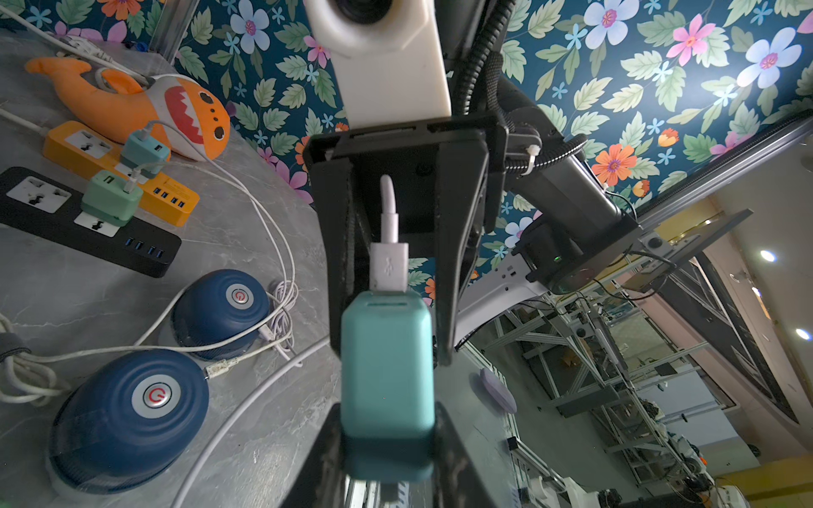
Moving straight along its axis, the tool tip reaches the level of the black power strip seen at (66, 228) after 219 millimetres.
Taken left-right from the claw, the black power strip seen at (66, 228) is located 346 millimetres to the left.
